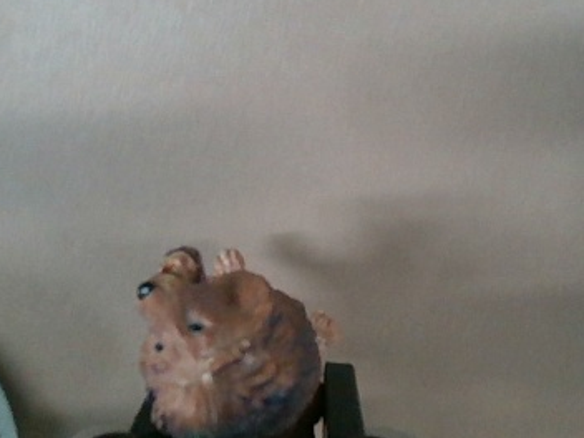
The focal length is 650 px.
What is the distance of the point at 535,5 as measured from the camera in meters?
0.170

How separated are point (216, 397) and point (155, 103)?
110mm

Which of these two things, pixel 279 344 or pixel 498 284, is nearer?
pixel 279 344

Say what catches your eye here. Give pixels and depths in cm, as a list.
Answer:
- reddish-brown lion statue (229,357): 11.7 cm

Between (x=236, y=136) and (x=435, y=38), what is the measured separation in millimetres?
65

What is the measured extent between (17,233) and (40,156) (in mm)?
29

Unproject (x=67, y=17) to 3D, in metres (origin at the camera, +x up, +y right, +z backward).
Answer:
(0.062, -0.069, -0.194)

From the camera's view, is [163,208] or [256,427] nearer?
[256,427]

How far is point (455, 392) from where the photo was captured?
207 mm

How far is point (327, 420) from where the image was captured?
0.448 ft

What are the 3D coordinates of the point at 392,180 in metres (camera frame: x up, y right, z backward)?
(0.012, 0.030, -0.191)

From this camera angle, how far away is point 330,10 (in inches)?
7.07

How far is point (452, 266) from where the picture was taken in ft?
0.639

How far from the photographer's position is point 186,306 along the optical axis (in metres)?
0.119

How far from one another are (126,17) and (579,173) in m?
0.140

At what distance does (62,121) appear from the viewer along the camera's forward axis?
0.204 m

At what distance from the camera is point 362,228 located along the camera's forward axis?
19.6cm

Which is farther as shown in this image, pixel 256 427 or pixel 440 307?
pixel 440 307
